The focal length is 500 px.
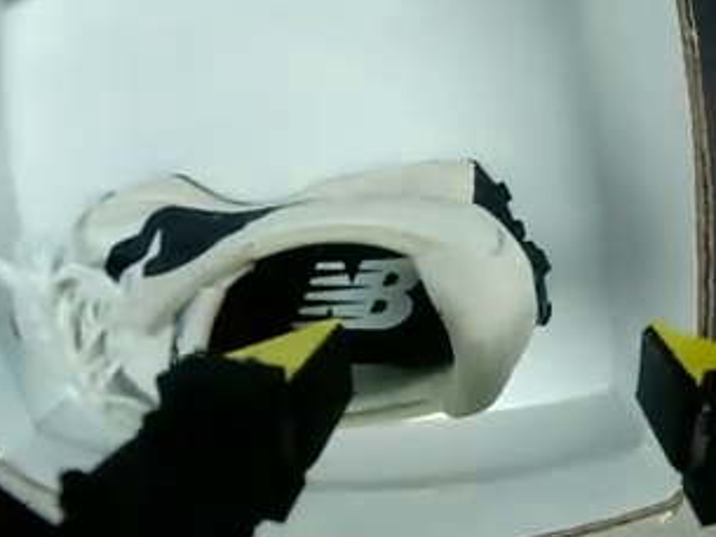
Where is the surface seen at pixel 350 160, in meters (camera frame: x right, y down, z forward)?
(-0.004, -0.051, 0.231)

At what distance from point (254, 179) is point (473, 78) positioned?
0.12m

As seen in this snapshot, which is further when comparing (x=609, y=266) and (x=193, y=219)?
(x=609, y=266)

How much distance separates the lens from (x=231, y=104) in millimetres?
239

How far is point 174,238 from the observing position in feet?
0.63

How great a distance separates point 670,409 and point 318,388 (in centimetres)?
6.8

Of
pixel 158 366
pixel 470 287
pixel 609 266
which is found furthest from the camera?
pixel 609 266

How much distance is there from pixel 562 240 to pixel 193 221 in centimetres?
16.8

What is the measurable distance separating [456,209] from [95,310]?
15.4cm

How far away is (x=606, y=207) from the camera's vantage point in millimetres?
211

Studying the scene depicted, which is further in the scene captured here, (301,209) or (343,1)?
(343,1)

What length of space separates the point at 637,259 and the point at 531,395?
102 mm

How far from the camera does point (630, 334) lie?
21.2 centimetres

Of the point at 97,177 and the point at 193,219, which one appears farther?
the point at 97,177

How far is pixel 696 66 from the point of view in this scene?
10.9 cm

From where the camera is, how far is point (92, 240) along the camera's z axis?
21.0cm

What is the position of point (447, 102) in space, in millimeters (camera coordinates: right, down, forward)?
(40, -76, 215)

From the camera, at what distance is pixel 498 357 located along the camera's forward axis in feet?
0.45

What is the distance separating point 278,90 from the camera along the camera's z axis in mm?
231

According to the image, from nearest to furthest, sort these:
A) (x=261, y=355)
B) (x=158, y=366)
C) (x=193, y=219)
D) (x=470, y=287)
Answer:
(x=261, y=355) → (x=470, y=287) → (x=158, y=366) → (x=193, y=219)

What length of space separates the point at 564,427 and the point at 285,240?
16.8cm

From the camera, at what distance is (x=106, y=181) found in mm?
267

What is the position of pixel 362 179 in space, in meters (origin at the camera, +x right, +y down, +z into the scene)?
(0.002, -0.041, 0.226)
